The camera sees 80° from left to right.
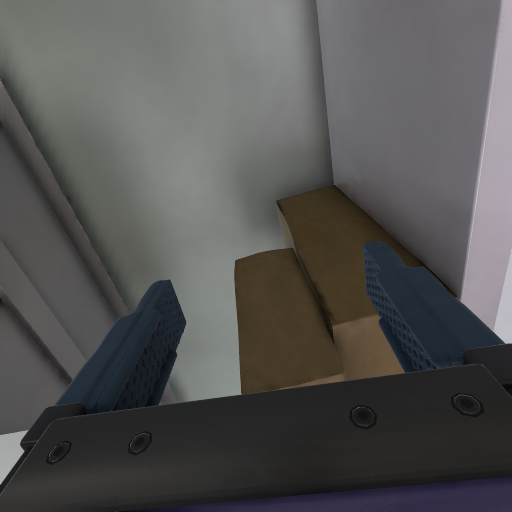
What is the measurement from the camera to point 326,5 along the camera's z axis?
1.135 ft

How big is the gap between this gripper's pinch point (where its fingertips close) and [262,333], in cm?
10.7

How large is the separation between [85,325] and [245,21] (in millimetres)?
498

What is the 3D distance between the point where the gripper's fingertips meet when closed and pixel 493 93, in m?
0.16

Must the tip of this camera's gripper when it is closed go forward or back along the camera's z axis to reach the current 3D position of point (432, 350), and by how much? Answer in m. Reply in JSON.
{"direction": "back", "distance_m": 0.074}

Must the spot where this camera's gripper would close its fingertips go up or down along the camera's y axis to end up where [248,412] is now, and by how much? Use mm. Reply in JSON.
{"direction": "down", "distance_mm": 16}

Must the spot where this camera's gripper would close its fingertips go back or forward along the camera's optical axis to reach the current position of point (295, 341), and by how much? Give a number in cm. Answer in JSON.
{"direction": "forward", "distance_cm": 8.2}

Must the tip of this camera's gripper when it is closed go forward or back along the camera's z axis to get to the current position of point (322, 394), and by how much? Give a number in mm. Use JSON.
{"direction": "back", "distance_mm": 92}

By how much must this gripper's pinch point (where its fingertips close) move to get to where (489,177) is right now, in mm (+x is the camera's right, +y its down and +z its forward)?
(134, -62, 28)

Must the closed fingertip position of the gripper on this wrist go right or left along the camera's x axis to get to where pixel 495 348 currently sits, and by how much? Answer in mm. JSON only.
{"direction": "right", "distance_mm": 50}

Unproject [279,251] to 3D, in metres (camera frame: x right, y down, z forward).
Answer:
(0.028, -0.005, 0.358)

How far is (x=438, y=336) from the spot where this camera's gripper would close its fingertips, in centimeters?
8.4

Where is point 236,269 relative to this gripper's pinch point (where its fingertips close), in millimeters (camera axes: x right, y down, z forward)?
(-28, 0, 190)

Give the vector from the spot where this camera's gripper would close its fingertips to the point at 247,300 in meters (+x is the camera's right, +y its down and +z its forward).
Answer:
(-0.014, 0.028, 0.139)

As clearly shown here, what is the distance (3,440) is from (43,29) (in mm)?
462

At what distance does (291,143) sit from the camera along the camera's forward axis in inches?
18.68

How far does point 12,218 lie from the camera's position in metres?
0.39

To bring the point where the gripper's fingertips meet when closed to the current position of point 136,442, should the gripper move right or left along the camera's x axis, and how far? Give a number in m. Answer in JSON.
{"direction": "left", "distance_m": 0.030}

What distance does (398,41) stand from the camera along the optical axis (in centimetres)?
22.7

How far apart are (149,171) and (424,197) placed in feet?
1.29
